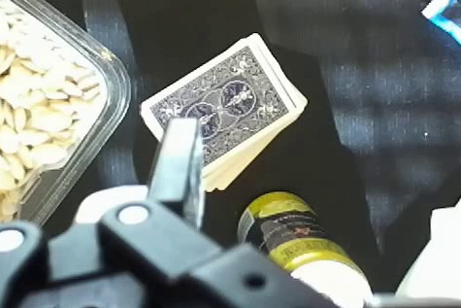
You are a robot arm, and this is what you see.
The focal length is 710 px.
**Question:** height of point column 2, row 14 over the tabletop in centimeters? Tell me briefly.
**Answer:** Its height is 4.2 centimeters.

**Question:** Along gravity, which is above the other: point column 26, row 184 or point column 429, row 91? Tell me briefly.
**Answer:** It's point column 26, row 184.

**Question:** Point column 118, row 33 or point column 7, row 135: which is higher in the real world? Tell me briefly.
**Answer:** Point column 7, row 135 is higher.

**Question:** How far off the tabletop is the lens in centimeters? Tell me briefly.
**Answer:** It's 48.8 centimeters up.

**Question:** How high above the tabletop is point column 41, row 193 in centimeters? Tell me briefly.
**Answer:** It's 5.6 centimeters up.

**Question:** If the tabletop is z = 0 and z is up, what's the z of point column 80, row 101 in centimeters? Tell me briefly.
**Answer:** It's 4.8 centimeters up.

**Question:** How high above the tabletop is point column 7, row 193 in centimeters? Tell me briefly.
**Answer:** Its height is 4.3 centimeters.

